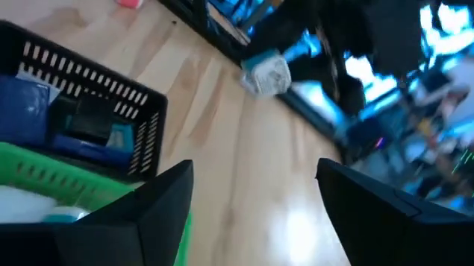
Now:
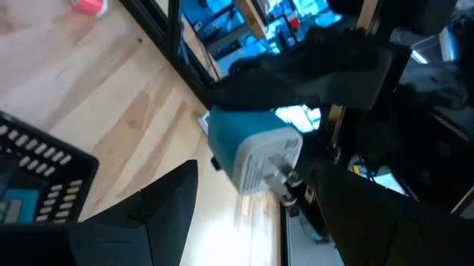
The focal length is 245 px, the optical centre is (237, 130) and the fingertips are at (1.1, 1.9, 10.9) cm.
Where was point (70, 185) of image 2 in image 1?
[151, 119]
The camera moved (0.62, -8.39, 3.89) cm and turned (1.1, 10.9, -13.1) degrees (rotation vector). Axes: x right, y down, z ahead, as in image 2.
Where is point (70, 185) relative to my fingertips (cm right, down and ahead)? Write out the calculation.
Same point in image 1: (151, 119)
Lens distortion: small
With the camera's turn undone = (151, 119) rotated by (-1.1, -10.9, 13.1) degrees = (100, 96)
Shift in y = 96 - 185 = -89 px
Pixels from centre = 96 - 130 = -34 px
Depth = (focal length * move down - pixels from centre * move ahead) / shift = (245 * (-8.39) - (-34) * 3.89) / (-89) = (-2055.55 - (-132.26)) / (-89) = -1923.29 / (-89) = 21.6 cm
Right of the camera ~ -14.9 cm
Down from the camera ~ 5.0 cm
From the fingertips = (right, down, depth) - fingertips = (-14.9, 5.0, 21.6) - (1.1, 1.9, 10.9) = (-16.0, 3.1, 10.7) cm
Between the fingers? no
